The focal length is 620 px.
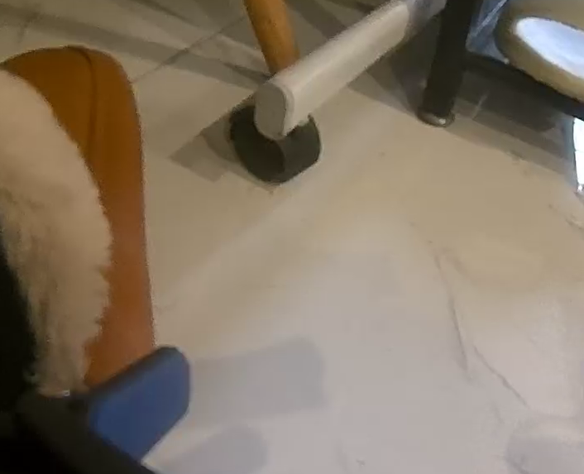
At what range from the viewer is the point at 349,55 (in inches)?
12.69

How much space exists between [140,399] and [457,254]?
24.3 cm

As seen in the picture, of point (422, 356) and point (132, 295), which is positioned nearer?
point (132, 295)

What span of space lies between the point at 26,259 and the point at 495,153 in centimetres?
31.0

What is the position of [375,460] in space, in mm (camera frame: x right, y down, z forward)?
(32, 92, 238)

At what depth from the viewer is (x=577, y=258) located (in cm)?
32.8

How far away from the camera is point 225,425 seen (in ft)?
0.806

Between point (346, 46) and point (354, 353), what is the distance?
0.162 meters

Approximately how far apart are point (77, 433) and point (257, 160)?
0.275 meters

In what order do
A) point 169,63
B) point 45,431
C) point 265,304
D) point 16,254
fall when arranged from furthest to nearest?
point 169,63
point 265,304
point 16,254
point 45,431

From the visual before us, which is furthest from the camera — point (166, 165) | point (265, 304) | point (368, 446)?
point (166, 165)

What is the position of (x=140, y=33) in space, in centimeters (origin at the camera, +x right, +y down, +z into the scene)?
(-12.7, -16.2, 46.7)

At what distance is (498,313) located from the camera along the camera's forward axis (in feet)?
0.971

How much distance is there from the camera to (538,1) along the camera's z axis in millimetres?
367

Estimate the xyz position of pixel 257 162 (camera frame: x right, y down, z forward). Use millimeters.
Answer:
(-20, -42, 349)

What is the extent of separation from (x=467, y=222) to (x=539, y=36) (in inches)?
5.41

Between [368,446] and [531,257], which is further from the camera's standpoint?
[531,257]

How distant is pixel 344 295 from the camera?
0.299 metres

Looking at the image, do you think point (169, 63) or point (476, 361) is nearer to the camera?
point (476, 361)

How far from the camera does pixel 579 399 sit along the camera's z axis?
0.261 metres

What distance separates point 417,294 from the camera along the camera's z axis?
0.995 feet

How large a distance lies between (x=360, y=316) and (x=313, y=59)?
0.429 ft

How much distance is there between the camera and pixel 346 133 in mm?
393
